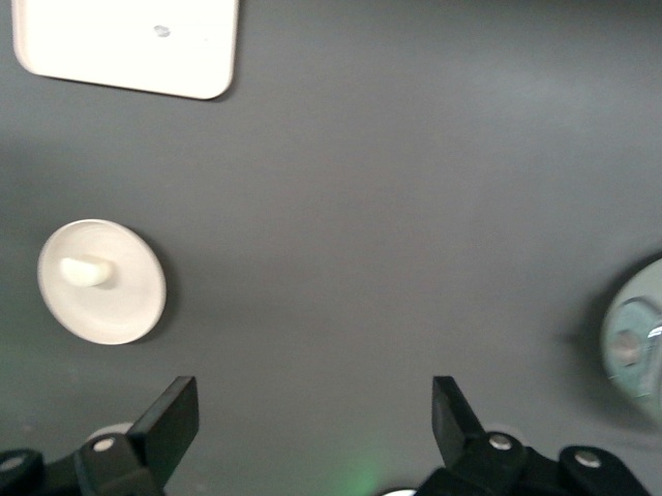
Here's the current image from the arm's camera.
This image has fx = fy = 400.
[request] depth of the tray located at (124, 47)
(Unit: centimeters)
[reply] 54.1 cm.
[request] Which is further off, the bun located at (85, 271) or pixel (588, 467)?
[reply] The bun located at (85, 271).
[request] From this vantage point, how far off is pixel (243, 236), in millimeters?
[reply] 584 mm.
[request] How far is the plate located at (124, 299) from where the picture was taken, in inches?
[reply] 24.3 in.
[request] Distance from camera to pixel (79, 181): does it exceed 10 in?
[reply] Yep.
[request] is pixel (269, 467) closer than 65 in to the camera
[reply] Yep.
